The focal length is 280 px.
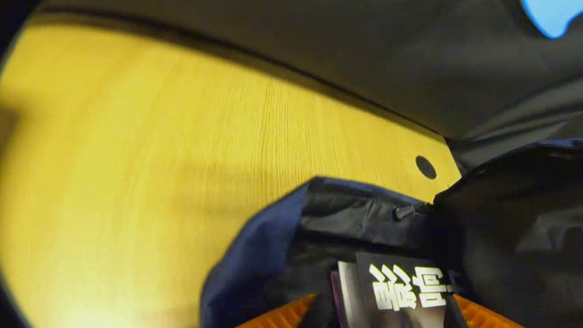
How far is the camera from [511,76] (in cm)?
32.8

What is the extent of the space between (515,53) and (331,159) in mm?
336

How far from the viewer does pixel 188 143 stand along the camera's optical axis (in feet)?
0.919

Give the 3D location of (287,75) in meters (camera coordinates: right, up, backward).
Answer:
(-0.013, 0.148, -0.400)

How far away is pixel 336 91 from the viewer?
0.436 m

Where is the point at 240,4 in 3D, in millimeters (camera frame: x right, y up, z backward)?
(-70, 184, -247)

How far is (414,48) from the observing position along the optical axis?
0.304 metres

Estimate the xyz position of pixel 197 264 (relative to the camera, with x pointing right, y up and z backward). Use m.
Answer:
(-0.088, -0.092, -0.220)

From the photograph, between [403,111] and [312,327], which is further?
[403,111]

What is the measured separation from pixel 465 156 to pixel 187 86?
57.2cm

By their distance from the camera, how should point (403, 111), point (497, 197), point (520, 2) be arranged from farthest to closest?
point (403, 111) > point (520, 2) > point (497, 197)

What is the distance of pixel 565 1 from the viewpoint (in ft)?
0.579

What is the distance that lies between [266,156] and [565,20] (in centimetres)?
48.1

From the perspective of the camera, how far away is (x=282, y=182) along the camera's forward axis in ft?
1.007

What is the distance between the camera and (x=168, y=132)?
274 mm

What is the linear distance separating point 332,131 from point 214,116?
169 mm

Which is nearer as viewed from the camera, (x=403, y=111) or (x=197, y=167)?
(x=197, y=167)

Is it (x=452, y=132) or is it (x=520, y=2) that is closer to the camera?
(x=520, y=2)

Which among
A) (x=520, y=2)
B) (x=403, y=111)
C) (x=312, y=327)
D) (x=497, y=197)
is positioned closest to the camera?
(x=312, y=327)

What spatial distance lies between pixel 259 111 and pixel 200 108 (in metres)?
0.077

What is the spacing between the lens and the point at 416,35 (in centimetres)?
28.4

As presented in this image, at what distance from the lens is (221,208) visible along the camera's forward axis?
0.265 m

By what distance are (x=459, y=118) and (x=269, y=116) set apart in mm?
341
